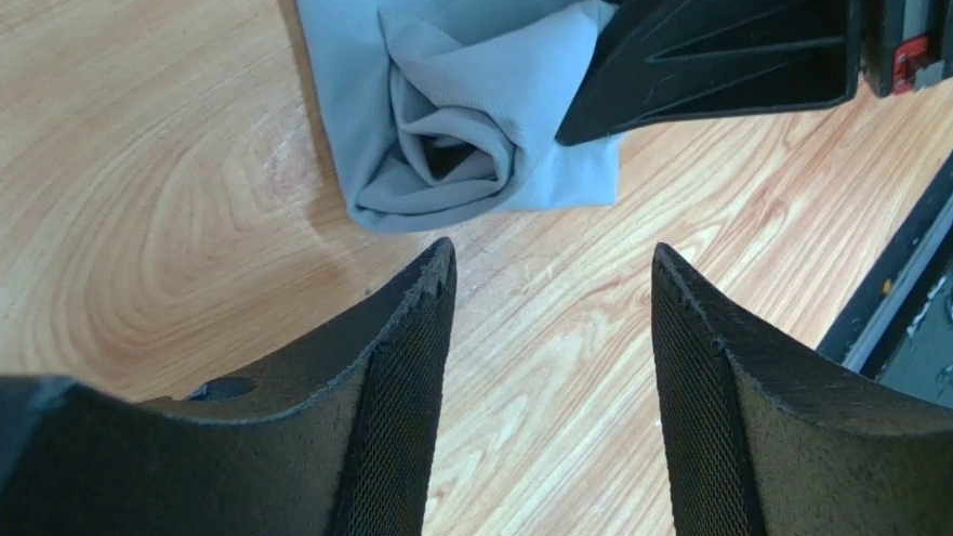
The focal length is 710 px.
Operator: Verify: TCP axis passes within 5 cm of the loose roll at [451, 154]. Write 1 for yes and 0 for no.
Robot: 1
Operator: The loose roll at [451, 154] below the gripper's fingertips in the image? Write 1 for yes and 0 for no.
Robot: 0
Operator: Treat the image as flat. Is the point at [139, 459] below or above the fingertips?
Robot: below
